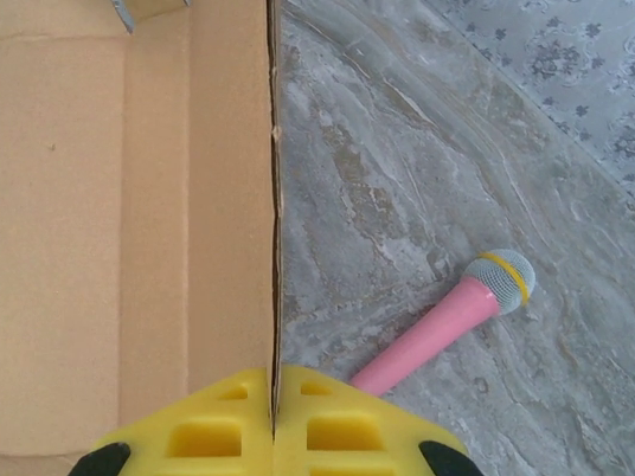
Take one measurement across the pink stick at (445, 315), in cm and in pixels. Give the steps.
True span ≈ 16.0 cm
Edges: (361, 369), (529, 262)
Apparent span = √((529 − 361)² + (369 − 262)²) = 199 px
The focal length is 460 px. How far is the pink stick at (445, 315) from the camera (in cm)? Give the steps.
Depth = focal length × true span ÷ apparent span = 460 × 16.0 ÷ 199 = 37.0 cm
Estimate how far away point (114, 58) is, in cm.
29.4
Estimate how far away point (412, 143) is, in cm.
44.2
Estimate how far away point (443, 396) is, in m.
0.373
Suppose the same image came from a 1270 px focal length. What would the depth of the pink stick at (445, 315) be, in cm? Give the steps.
Depth = focal length × true span ÷ apparent span = 1270 × 16.0 ÷ 199 = 102.1 cm
